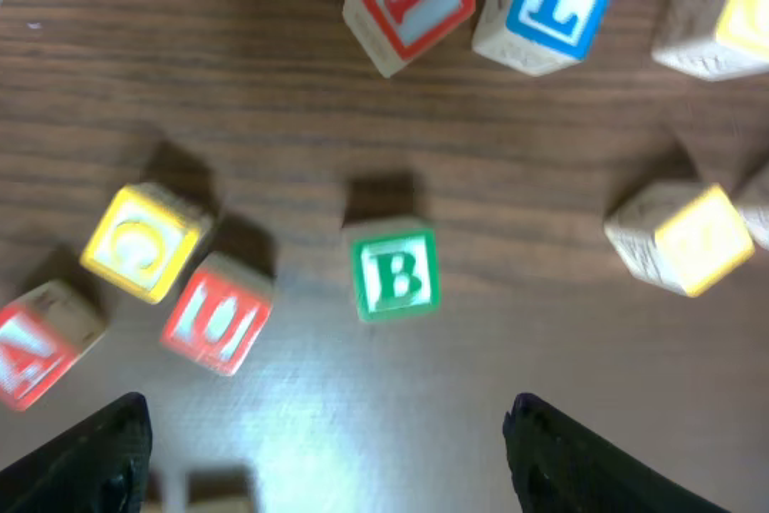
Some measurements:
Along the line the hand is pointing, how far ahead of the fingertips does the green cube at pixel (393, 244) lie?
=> About 7.5cm, forward only.
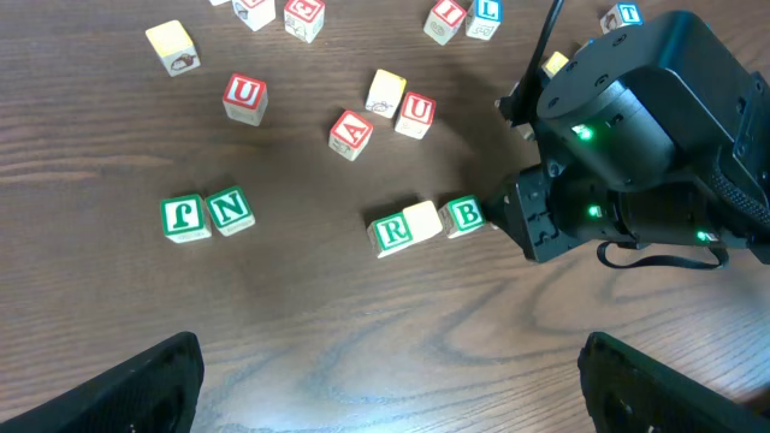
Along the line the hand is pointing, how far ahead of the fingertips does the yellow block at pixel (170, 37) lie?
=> About 30.5cm, forward only.
